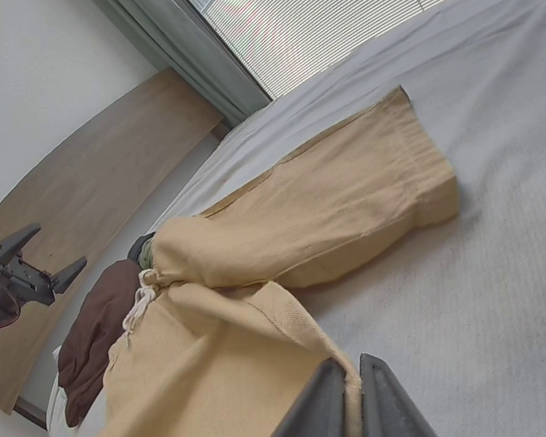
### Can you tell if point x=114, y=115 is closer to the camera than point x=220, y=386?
No

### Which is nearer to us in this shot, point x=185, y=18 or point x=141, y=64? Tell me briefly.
Point x=185, y=18.

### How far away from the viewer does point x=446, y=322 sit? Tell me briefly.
Maybe 10.2 centimeters.

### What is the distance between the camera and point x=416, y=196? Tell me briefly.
It's roughly 13.2 centimeters from the lens.

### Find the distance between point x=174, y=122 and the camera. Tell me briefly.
The depth is 128.9 centimeters.

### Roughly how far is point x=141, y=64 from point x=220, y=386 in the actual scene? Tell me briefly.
About 159.7 centimeters apart.

